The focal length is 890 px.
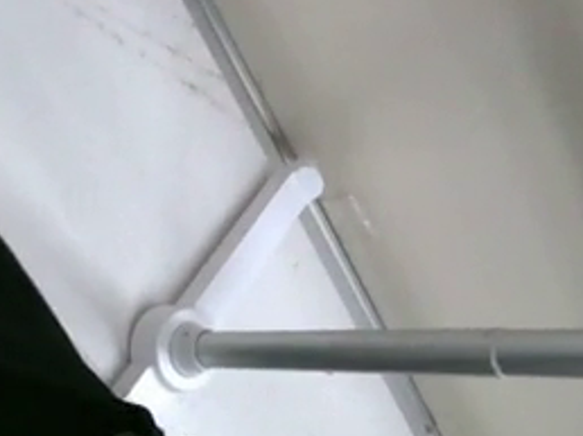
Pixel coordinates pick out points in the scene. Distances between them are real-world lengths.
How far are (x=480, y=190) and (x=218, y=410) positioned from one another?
0.240 meters

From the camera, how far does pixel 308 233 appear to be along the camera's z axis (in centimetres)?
70.7

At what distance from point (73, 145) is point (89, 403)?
16.5 centimetres

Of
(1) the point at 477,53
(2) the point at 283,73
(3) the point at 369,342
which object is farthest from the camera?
(2) the point at 283,73

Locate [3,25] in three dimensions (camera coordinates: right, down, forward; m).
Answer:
(-0.173, -0.114, 0.535)

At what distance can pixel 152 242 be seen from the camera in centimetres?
59.4

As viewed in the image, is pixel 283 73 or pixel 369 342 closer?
pixel 369 342

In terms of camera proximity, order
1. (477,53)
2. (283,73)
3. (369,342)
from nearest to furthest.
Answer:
(369,342) → (477,53) → (283,73)

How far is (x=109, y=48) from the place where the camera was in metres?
0.590

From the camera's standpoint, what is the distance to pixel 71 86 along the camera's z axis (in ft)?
1.851

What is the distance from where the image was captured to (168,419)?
0.582 m

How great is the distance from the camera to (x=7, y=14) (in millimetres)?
538

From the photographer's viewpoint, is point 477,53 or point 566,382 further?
point 566,382

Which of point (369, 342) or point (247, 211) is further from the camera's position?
point (247, 211)

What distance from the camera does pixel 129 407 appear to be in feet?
1.731

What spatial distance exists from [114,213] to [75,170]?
3.8 centimetres

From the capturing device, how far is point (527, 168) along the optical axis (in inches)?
24.29

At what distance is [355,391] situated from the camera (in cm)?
72.8

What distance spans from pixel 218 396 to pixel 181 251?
0.347 ft

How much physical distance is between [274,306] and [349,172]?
11.8 centimetres

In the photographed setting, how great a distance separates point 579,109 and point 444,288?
192 mm

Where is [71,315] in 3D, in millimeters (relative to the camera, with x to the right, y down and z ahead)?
(-138, 60, 540)

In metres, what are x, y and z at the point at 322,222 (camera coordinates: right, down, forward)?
(0.023, 0.005, 0.718)
